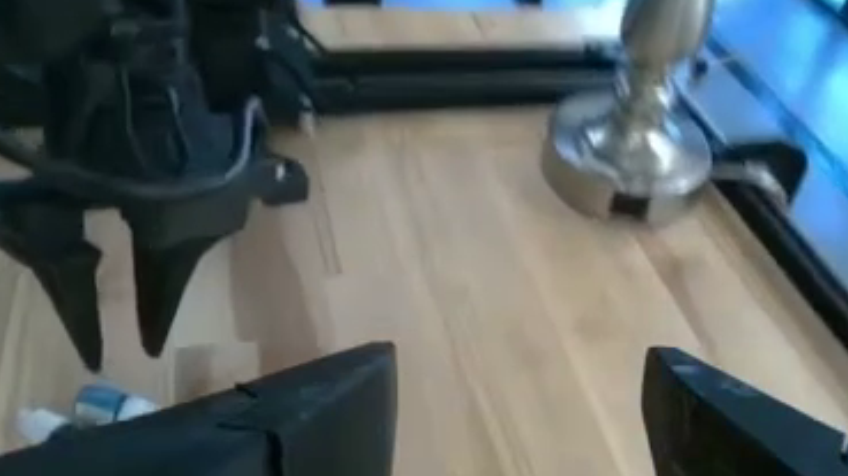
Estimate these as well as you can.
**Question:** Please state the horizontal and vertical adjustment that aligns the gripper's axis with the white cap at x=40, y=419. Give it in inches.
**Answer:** 8.3 in to the left, 5.7 in down.

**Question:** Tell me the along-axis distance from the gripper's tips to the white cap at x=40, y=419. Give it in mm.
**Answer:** 206 mm.

